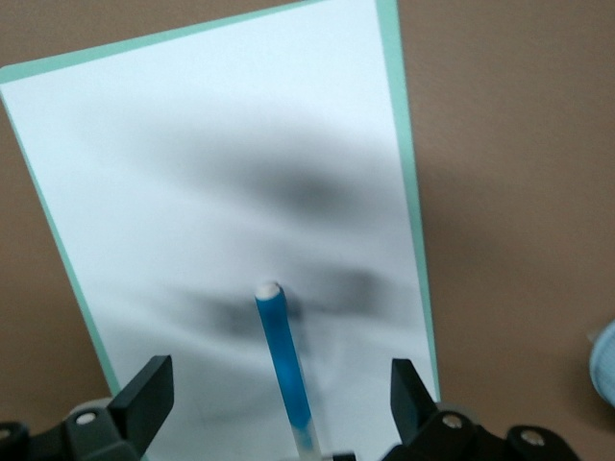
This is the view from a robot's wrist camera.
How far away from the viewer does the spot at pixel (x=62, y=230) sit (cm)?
22.7

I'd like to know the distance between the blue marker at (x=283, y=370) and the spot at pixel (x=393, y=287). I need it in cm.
8.5

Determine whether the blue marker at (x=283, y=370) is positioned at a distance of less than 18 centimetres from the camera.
no

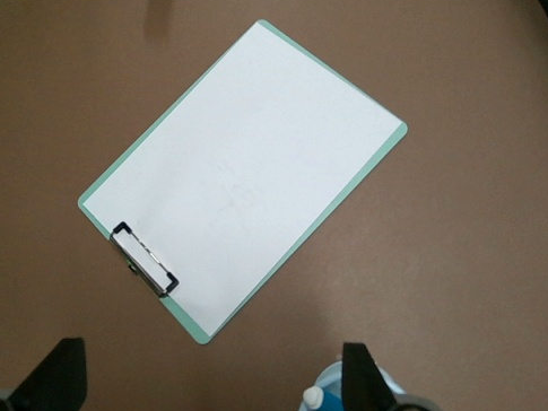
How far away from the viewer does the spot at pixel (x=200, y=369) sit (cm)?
42.9

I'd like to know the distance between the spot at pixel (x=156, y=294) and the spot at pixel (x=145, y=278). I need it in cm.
2.0

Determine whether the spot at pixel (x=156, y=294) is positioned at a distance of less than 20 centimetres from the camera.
no

